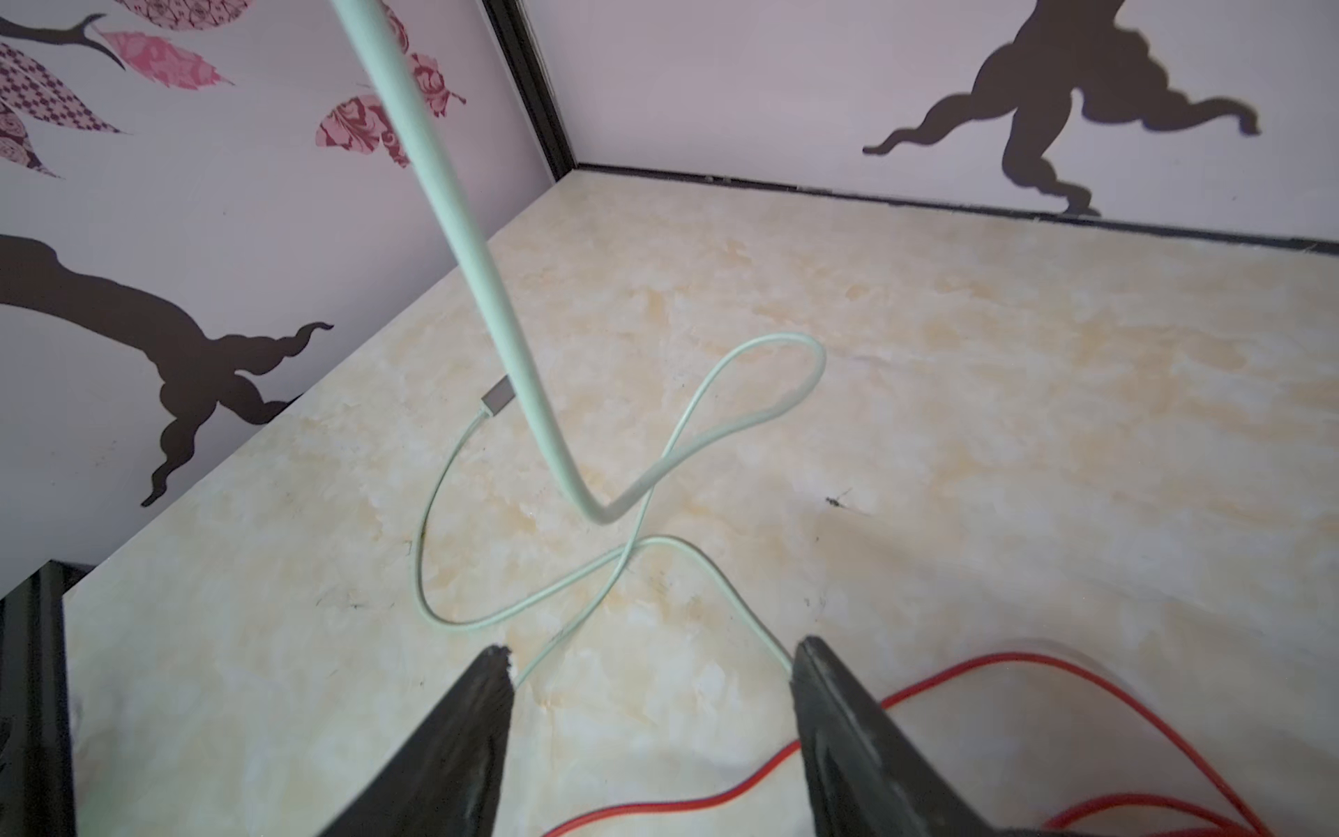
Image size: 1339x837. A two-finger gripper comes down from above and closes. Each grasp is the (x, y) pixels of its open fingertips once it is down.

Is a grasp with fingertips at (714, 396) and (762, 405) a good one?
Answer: No

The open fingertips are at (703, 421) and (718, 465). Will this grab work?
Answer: No

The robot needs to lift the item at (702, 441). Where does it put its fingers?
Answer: [[682, 437], [734, 450]]

